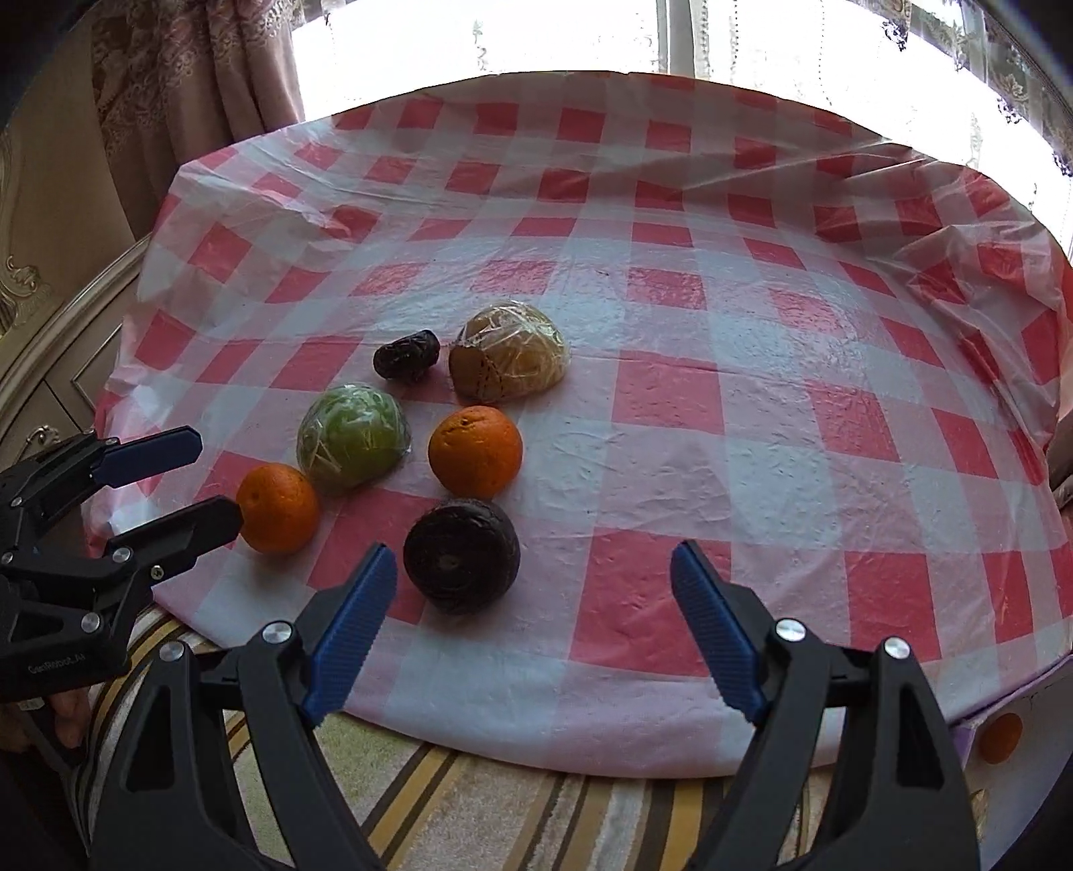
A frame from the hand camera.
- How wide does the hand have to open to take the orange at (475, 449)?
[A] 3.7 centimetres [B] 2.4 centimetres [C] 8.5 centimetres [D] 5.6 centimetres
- [A] 3.7 centimetres
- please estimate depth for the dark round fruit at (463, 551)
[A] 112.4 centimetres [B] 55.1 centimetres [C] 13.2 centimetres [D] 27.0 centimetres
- [C] 13.2 centimetres
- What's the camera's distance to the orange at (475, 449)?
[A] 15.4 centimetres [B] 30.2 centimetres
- [A] 15.4 centimetres
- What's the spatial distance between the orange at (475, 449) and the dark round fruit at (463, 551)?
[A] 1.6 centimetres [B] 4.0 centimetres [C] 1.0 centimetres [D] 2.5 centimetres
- [B] 4.0 centimetres
